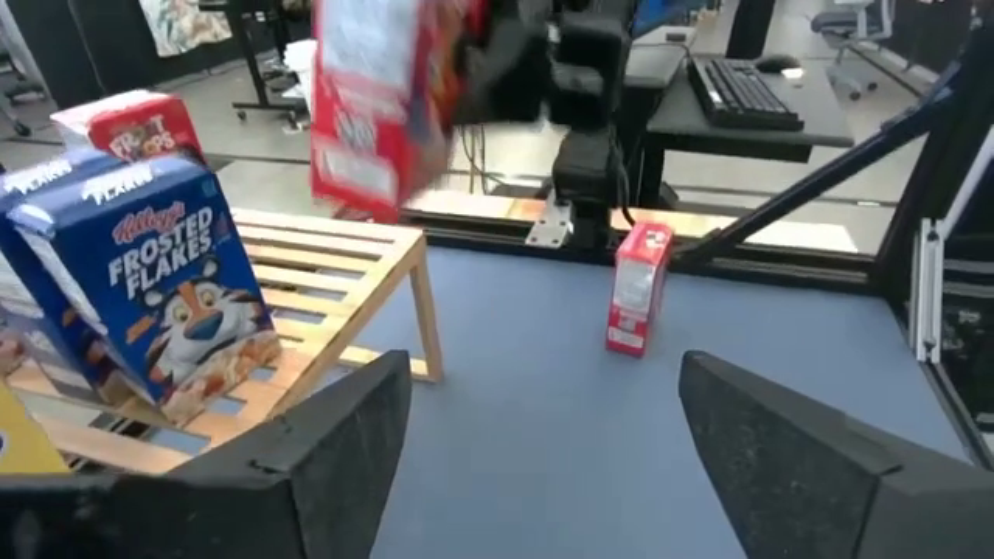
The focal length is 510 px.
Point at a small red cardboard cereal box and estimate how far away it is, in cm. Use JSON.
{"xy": [640, 258], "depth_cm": 47.1}
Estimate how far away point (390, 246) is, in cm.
41.7
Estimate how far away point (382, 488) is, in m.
0.090
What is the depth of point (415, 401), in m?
0.498
